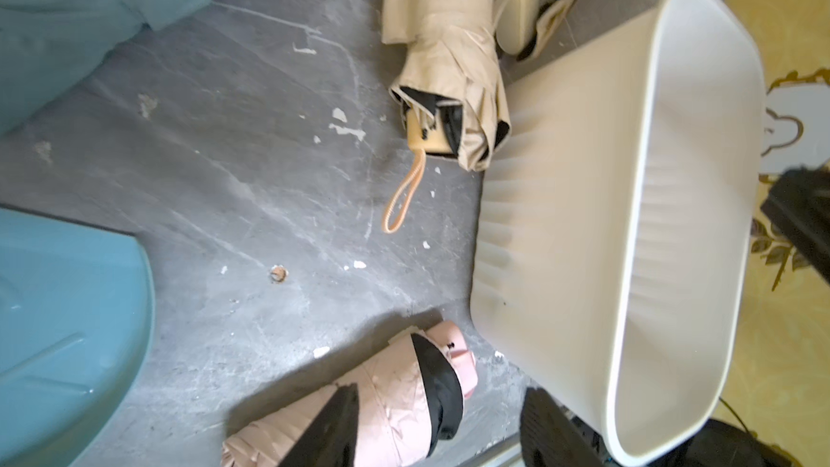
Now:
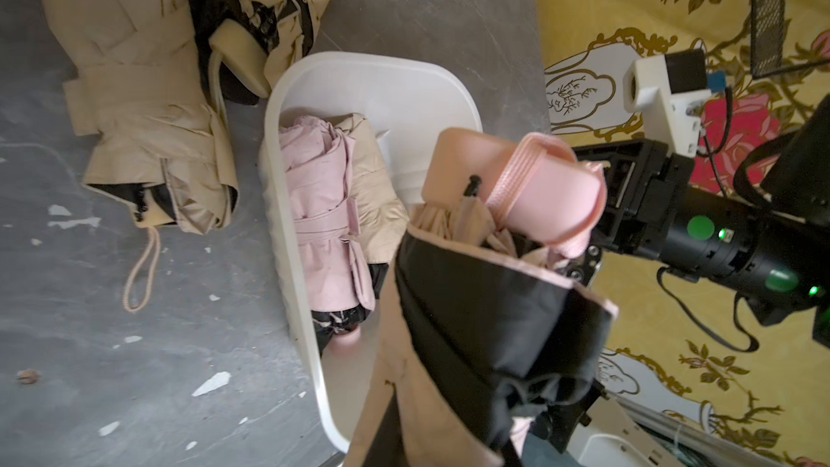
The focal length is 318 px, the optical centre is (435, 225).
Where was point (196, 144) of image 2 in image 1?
[491, 73]
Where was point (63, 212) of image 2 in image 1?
[342, 117]
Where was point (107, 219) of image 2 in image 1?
[370, 135]
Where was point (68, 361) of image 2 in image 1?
[310, 269]
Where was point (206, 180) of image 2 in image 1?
[491, 113]
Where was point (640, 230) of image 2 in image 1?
moved
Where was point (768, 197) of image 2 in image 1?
moved
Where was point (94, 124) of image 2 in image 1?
[410, 32]
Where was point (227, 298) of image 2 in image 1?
[435, 250]
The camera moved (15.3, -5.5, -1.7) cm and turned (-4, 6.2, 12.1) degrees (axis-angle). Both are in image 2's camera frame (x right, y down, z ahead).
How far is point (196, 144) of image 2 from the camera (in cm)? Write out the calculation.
Same point in image 1: (491, 73)
Lens distortion: small, but non-square pixels can throw off triangulation
Depth by eye ≈ 21.2 cm
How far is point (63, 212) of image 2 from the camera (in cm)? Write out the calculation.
Same point in image 1: (342, 117)
Lens distortion: small
With the camera's turn undone = (342, 117) rotated by (4, -6.2, -12.1) degrees = (276, 114)
Disparity in x = 276 - 63 = 213 px
Pixels from centre = 276 - 435 = -159 px
Depth = (focal length × move right - pixels from centre × move ahead) / disparity = (318 × 15.3 - (-159) × (-1.7)) / 213 = (4865.4 - 270.3) / 213 = 4595.1 / 213 = 21.6 cm
